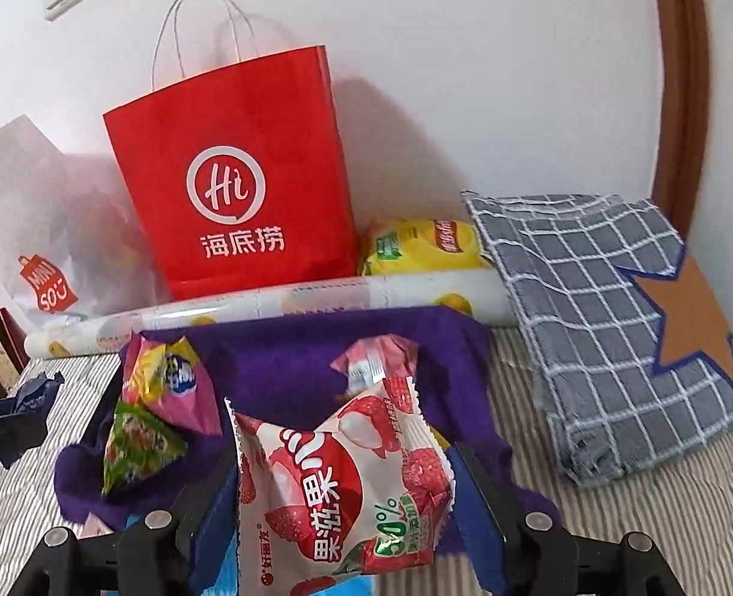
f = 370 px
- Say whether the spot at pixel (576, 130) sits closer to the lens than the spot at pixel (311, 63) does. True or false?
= false
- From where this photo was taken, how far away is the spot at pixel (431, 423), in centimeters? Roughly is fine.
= 26
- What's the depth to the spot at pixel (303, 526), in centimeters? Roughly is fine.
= 8
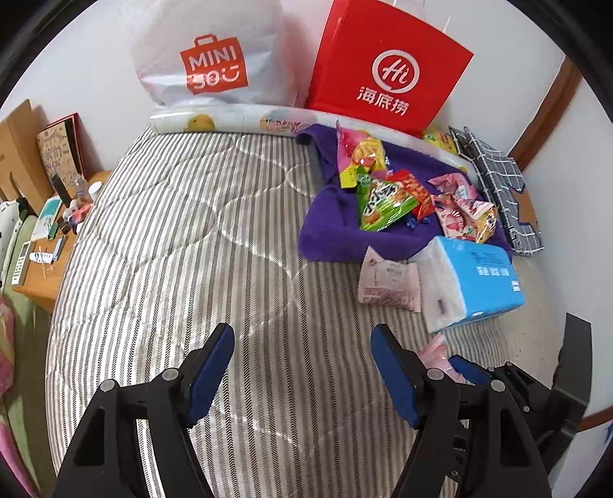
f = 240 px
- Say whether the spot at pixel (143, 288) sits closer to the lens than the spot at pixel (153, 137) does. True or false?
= true
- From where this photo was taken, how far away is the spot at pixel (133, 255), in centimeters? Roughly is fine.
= 18
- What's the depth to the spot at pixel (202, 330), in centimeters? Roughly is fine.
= 17
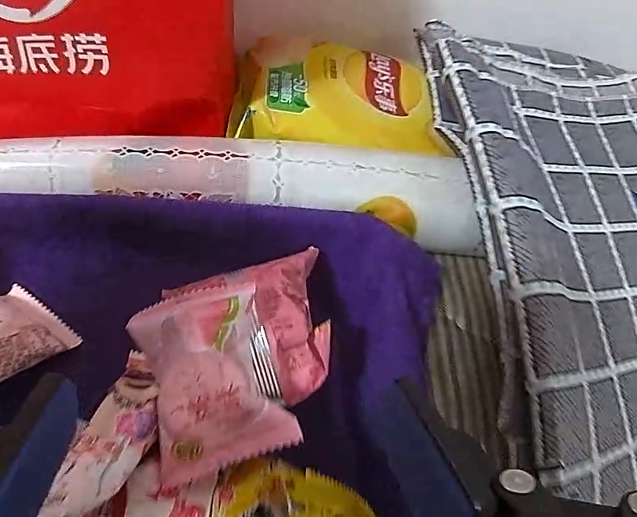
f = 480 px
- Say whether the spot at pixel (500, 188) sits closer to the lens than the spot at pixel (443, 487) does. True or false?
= false
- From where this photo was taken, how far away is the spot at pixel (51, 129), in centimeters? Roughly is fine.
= 26
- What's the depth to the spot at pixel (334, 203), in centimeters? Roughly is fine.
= 25
